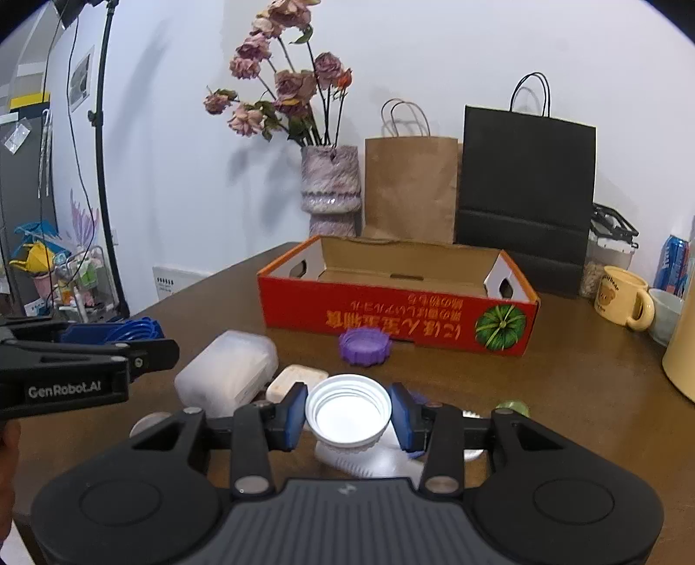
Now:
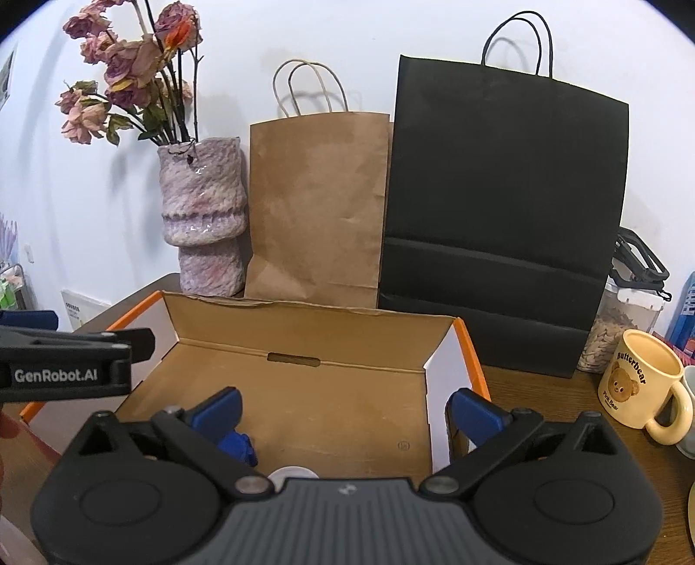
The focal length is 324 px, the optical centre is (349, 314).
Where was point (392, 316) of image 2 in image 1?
[466, 249]
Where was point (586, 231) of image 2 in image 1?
[572, 204]
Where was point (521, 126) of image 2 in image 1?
[532, 146]
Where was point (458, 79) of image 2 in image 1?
[497, 121]
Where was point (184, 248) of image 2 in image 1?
[320, 216]
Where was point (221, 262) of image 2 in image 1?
[345, 228]
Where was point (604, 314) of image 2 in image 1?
[592, 257]
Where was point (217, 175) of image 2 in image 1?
[348, 169]
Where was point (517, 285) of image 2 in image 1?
[535, 237]
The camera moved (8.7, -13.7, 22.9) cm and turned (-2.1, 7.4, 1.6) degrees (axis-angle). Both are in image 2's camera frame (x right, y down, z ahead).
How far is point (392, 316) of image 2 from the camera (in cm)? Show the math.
In image 1: (466, 249)
Lens distortion: too large to triangulate
Depth ≈ 30.7 cm
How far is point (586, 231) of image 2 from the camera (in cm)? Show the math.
In image 1: (572, 204)
Lens distortion: too large to triangulate
Depth ≈ 25.6 cm
